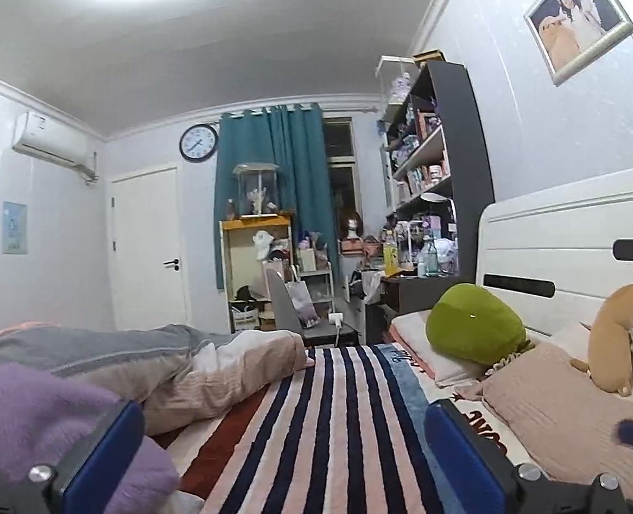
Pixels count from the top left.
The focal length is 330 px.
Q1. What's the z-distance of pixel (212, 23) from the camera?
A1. 1.92 m

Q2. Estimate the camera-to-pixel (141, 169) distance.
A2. 3.25 m

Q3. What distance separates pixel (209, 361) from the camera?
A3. 0.87 m

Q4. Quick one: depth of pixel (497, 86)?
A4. 1.39 m

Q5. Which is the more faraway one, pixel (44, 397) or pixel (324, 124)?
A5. pixel (324, 124)

